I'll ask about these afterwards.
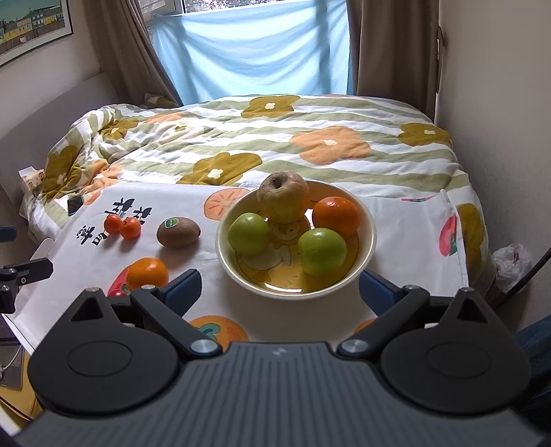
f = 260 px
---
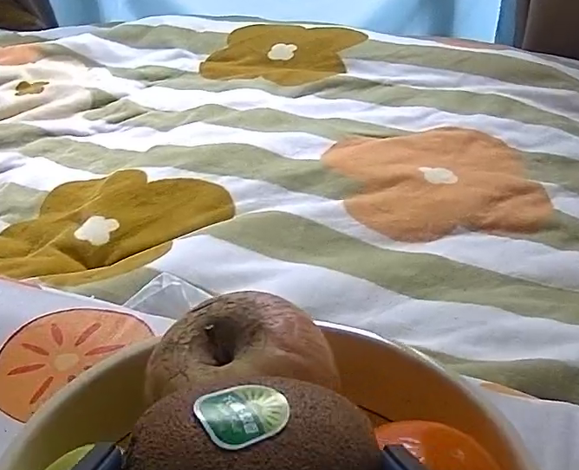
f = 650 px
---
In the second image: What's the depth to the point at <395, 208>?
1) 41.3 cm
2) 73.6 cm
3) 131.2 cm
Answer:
2
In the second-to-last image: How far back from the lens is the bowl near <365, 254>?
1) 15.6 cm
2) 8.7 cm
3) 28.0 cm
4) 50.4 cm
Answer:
3
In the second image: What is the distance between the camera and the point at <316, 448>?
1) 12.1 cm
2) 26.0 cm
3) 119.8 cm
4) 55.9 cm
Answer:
1
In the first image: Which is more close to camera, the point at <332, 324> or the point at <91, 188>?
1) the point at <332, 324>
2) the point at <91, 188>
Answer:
1
